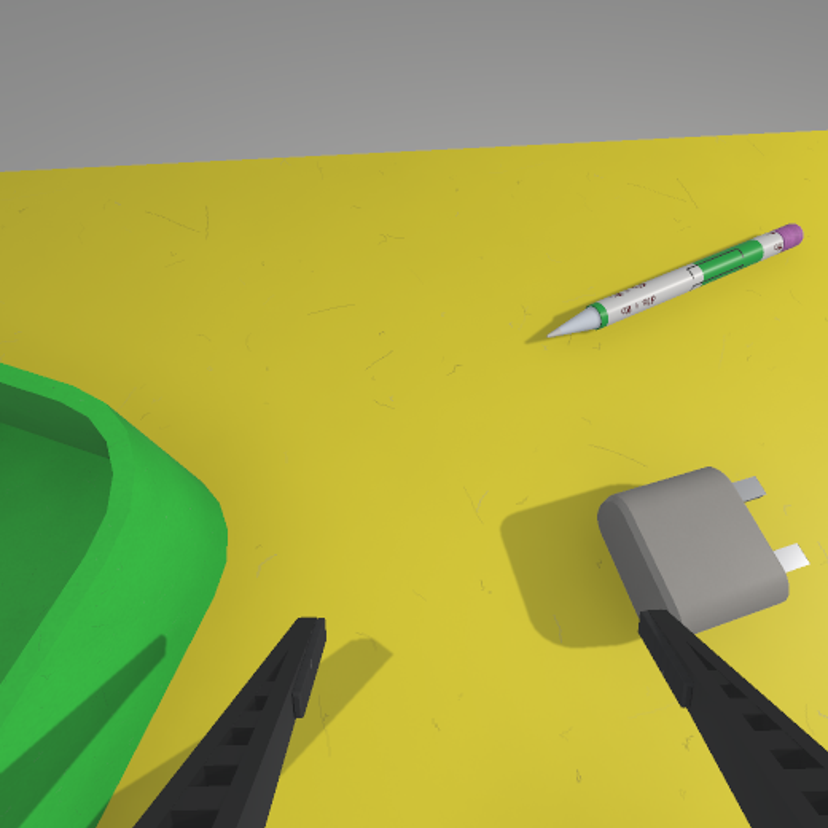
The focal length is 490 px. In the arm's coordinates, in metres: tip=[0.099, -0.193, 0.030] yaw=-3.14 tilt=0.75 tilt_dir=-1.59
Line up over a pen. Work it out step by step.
Pen: at (682, 281)
Going straight down, the gripper lands at: (468, 635)
Offset right in the picture ≈ 0.093 m
Offset up in the picture ≈ 0.130 m
Picture right, in the arm's axes = (cos(yaw), sin(yaw)) = (cos(-3.14), sin(-3.14)) = (-1.000, -0.002)
Picture up, in the arm's axes = (-sin(yaw), cos(yaw)) = (0.002, -1.000)
Move = offset right * picture right + offset up * picture up = 0.093 * (-1.000, -0.002) + 0.130 * (0.002, -1.000) = (-0.093, -0.130) m
Target = tip + move = (0.099, -0.193) + (-0.093, -0.130) = (0.006, -0.323) m
Distance to move = sqrt((-0.093)^2 + (-0.130)^2) = 0.160 m
Lined up before moving (within 0.02 m)? 0.160 >= 0.02, so no
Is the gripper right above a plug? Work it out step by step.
Plug: at (696, 548)
Going straight down, the gripper lands at: (468, 635)
Offset right in the picture ≈ 0.062 m
Offset up in the picture ≈ 0.019 m
Picture right, in the arm's axes = (cos(yaw), sin(yaw)) = (cos(-3.14), sin(-3.14)) = (-1.000, -0.002)
Picture up, in the arm's axes = (-sin(yaw), cos(yaw)) = (0.002, -1.000)
Move = offset right * picture right + offset up * picture up = 0.062 * (-1.000, -0.002) + 0.019 * (0.002, -1.000) = (-0.062, -0.019) m
Target = tip + move = (0.099, -0.193) + (-0.062, -0.019) = (0.037, -0.212) m
Distance to move = sqrt((-0.062)^2 + (-0.019)^2) = 0.065 m
Lined up (within 0.02 m)? 0.065 >= 0.02, so no
